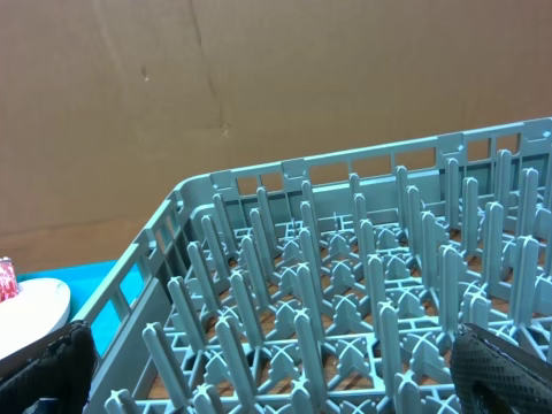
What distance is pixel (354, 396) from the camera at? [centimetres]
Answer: 26.5 cm
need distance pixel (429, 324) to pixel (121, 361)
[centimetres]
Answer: 25.2 cm
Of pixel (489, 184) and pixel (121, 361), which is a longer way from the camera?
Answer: pixel (489, 184)
